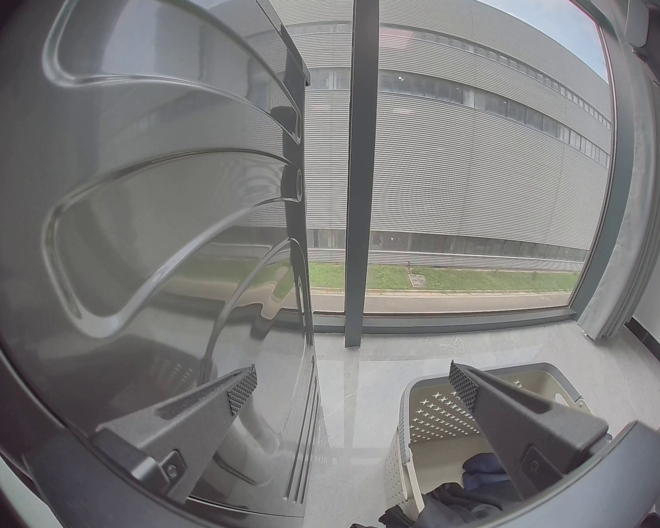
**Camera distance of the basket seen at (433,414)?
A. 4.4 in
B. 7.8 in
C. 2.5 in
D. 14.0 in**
D.

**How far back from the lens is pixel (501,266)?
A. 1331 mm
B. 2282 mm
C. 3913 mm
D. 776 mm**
D.

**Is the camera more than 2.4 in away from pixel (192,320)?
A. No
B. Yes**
B.

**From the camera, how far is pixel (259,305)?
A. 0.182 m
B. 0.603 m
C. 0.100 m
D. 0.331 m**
A.

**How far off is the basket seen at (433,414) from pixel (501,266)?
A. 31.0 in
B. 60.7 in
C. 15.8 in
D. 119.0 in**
A.

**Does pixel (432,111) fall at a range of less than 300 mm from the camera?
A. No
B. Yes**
A.

